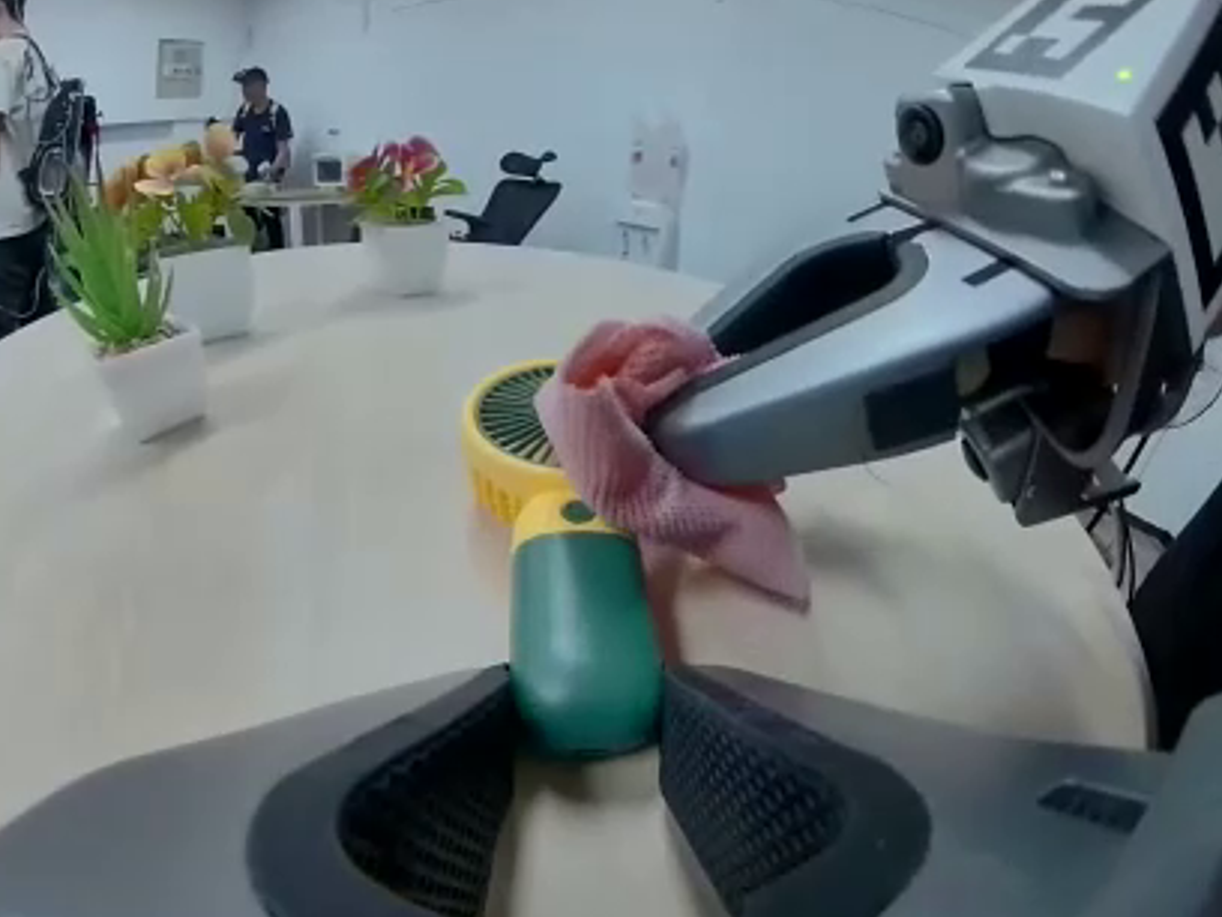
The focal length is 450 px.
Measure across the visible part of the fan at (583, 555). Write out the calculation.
True size ≈ 3.3 cm
Endpoints: (514, 569), (634, 545)
Size in pixels = √((634 − 514)² + (569 − 545)²) = 122 px
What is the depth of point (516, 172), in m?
2.25
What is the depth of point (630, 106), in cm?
233.6
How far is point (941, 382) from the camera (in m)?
0.09
